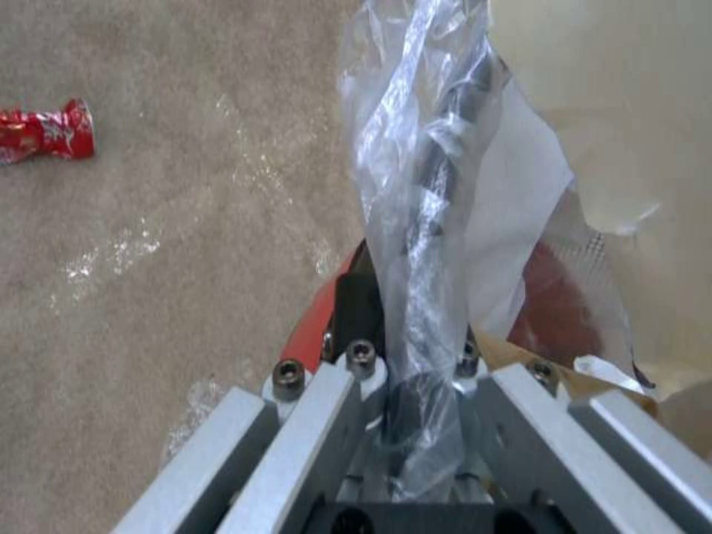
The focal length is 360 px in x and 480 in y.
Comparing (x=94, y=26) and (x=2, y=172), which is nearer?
(x=2, y=172)

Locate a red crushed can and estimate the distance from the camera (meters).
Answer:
(45,134), 0.459 meters

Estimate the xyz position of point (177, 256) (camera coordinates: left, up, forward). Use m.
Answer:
(0.235, 0.008, 0.472)

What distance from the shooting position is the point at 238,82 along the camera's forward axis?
23.99 inches

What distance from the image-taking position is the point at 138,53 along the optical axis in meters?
0.570

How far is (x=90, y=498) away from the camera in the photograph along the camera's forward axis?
362 mm

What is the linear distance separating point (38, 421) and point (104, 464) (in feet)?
0.245

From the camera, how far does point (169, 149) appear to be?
0.523 m

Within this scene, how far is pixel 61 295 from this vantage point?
1.369 feet

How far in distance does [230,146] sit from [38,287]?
0.275 m

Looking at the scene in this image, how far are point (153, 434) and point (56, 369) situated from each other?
0.117 meters

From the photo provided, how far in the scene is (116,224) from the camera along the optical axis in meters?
0.463

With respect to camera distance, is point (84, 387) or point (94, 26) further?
point (94, 26)

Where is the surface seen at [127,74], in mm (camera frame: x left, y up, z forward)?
(352, 219, 550)

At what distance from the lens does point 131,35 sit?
1.901 feet

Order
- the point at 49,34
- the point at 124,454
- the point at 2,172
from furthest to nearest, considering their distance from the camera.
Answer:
the point at 49,34, the point at 2,172, the point at 124,454

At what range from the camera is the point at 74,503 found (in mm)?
356

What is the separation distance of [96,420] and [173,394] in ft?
0.254
